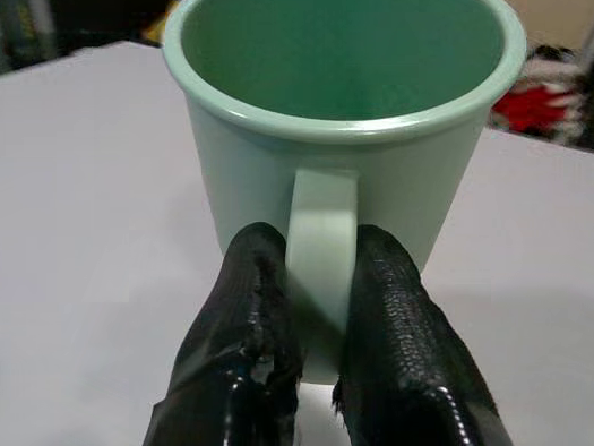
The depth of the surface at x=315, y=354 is 3.3 inches.
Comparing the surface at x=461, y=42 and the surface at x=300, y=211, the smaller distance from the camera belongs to the surface at x=300, y=211.
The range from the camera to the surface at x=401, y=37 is 5.4 inches.
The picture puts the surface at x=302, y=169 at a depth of 3.4 inches.
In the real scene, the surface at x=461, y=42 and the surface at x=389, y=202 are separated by 2.1 inches, point to point.
